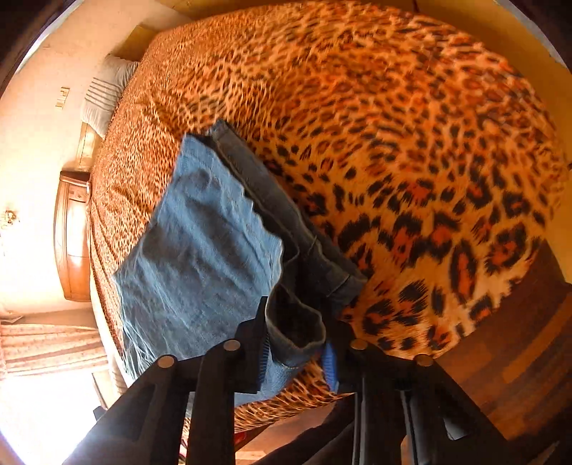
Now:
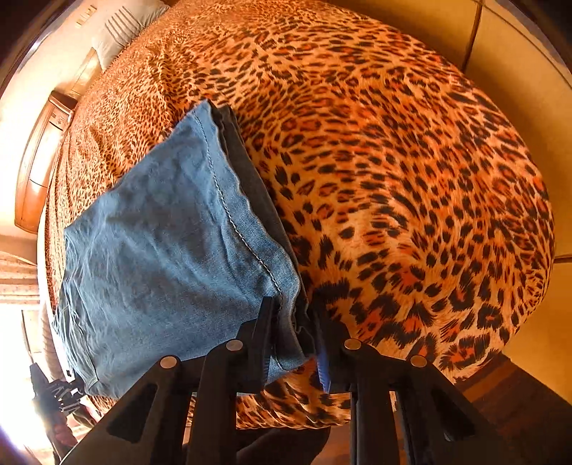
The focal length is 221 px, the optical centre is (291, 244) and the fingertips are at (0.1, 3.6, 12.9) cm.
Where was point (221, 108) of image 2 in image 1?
[216, 126]
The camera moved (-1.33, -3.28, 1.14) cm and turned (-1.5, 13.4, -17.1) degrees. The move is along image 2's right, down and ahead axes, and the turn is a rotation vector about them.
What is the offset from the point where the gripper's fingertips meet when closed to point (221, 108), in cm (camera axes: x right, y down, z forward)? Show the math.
Same point in image 1: (216, 126)
Lens distortion: too large to triangulate
Depth ~ 15.7 cm
Right of the camera ~ -6.0 cm
Down from the camera ~ -11.8 cm
Offset = (right, down, depth) - fingertips = (-6.0, -11.8, 15.7) - (0.1, 3.6, 12.9) = (-6.1, -15.4, 2.8) cm
Between the fingers? no
